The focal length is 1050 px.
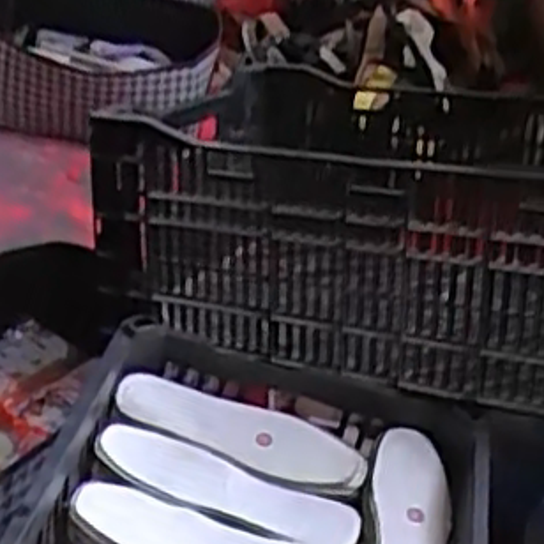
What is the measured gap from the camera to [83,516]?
0.843 metres

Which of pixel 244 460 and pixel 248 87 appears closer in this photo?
pixel 244 460

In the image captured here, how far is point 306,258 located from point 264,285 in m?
0.062

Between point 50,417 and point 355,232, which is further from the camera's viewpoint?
point 50,417

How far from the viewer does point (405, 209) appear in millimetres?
942

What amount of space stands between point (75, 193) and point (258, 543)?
3.542ft

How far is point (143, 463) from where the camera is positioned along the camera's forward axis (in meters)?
0.921

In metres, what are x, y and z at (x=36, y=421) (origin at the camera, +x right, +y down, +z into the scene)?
(-0.278, 0.175, 1.218)

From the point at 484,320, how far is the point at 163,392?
30.6 centimetres

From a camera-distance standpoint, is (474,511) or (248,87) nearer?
(474,511)

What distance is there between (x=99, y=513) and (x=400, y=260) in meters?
0.352

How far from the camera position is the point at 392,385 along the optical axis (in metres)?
0.968

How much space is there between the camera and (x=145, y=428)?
0.947 meters

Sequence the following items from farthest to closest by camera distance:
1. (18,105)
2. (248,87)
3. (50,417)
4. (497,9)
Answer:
(497,9) > (18,105) > (248,87) > (50,417)

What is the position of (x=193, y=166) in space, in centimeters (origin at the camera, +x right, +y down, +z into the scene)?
(-7.8, -10.4, 104.6)

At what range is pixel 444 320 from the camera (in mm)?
1010

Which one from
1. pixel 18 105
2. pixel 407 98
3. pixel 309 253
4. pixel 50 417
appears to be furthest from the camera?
pixel 18 105

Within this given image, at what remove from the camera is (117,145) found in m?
1.059

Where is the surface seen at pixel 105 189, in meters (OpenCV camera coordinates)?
(-0.176, -0.086, 1.104)

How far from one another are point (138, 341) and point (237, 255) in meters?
0.136

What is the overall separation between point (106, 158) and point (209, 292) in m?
0.176

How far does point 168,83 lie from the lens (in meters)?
2.027

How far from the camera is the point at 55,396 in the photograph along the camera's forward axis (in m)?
1.255
